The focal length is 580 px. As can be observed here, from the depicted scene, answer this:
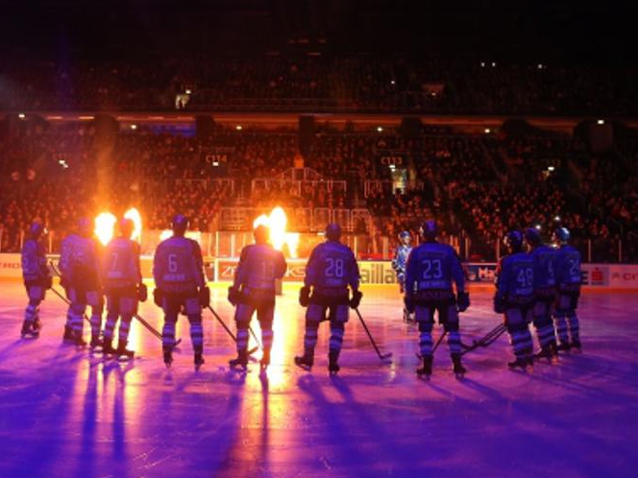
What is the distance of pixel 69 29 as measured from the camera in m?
30.5

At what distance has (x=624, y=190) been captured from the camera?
29.6 m

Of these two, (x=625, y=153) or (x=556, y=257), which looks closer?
(x=556, y=257)

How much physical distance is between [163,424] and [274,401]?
1420 millimetres

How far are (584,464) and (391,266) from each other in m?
19.3

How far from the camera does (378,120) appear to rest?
3091cm

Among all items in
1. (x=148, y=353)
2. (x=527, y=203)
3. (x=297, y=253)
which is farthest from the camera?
(x=527, y=203)

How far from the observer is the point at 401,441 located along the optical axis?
195 inches

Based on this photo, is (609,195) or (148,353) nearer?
(148,353)

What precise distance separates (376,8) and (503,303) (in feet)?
78.9

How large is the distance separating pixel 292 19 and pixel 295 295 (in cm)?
1513

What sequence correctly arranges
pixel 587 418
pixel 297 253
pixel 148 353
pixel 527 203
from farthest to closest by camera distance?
1. pixel 527 203
2. pixel 297 253
3. pixel 148 353
4. pixel 587 418

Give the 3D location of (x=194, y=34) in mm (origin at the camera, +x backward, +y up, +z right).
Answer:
(-31162, 11167, -6833)

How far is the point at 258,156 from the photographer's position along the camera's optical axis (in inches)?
1164

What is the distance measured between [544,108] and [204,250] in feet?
64.0

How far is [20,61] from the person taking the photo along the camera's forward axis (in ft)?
101

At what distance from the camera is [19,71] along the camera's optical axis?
30.4 metres

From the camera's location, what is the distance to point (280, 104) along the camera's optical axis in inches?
1185

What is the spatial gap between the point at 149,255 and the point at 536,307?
16433mm

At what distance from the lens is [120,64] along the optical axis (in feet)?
104

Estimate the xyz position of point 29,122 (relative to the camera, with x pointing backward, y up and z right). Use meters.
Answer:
(-30.15, 6.30, -15.66)

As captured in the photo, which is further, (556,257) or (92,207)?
(92,207)

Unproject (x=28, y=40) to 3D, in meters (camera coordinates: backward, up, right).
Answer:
(-30.81, 10.94, -16.06)
